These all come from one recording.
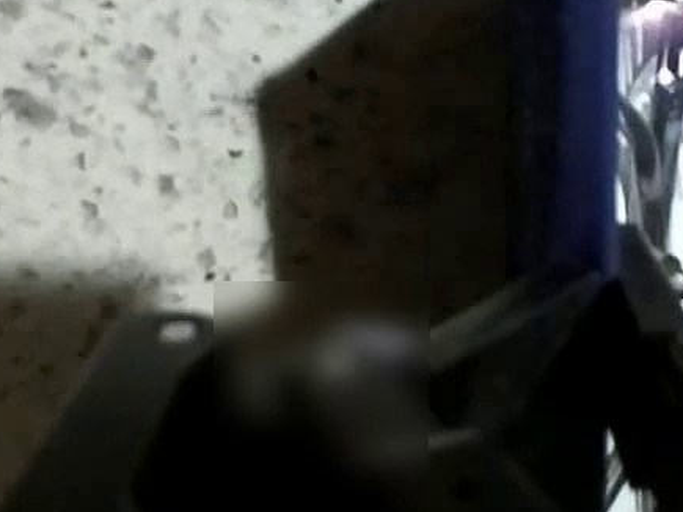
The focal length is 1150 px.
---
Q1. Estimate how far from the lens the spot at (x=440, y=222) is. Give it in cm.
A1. 24.8 cm.

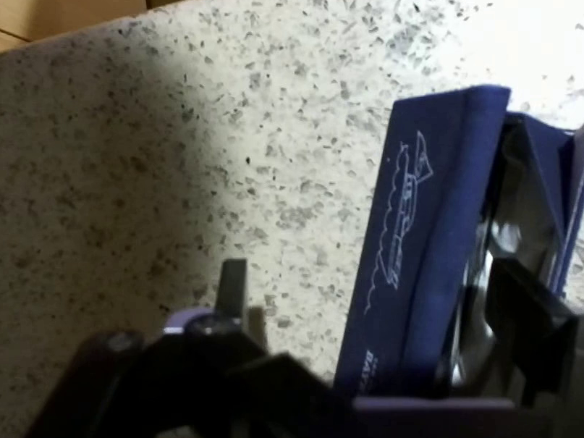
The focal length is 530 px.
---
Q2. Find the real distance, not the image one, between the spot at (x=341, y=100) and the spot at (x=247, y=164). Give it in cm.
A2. 4.9 cm.

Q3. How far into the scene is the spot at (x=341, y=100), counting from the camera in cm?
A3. 22.5 cm.

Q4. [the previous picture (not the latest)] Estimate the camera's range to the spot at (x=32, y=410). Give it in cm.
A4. 23.7 cm.

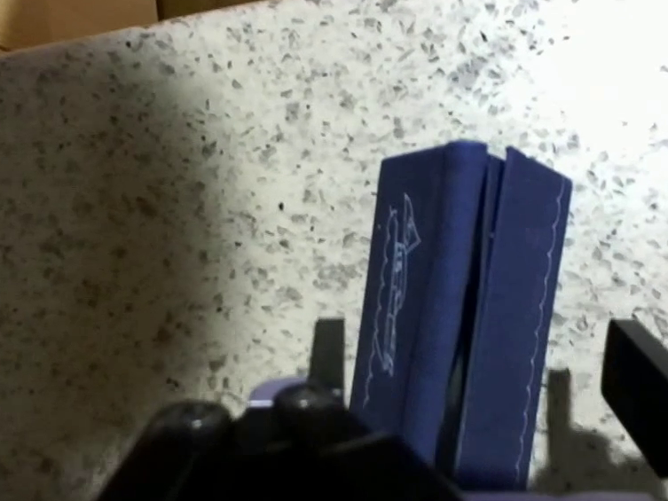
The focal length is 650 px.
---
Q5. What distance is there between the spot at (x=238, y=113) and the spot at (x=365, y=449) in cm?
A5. 17.6 cm.

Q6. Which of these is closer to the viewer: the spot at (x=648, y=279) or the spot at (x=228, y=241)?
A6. The spot at (x=648, y=279).

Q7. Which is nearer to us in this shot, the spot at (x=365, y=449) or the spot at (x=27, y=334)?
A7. The spot at (x=365, y=449).

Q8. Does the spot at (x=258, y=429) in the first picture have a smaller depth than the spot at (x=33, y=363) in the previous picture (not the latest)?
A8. Yes.

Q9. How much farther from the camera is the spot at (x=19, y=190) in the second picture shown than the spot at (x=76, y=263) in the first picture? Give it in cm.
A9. 3.6 cm.

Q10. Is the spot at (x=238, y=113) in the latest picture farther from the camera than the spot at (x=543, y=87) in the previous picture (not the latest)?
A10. Yes.

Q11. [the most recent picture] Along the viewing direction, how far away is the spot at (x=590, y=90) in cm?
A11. 21.8 cm.

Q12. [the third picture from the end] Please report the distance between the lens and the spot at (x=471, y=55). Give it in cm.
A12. 23.8 cm.

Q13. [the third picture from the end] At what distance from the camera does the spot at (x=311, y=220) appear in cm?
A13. 24.1 cm.

